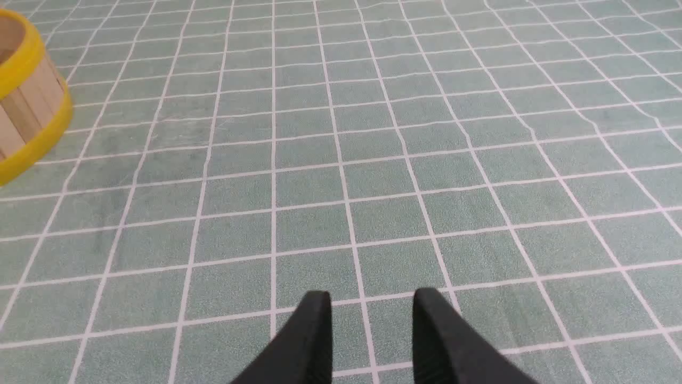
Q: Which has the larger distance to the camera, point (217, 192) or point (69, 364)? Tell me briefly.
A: Of point (217, 192) and point (69, 364), the more distant from the viewpoint is point (217, 192).
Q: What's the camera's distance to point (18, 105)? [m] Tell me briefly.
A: The estimated depth of point (18, 105) from the camera is 0.357 m.
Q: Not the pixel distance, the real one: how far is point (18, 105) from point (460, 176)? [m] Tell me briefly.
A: Taking depth into account, point (18, 105) and point (460, 176) are 0.328 m apart.
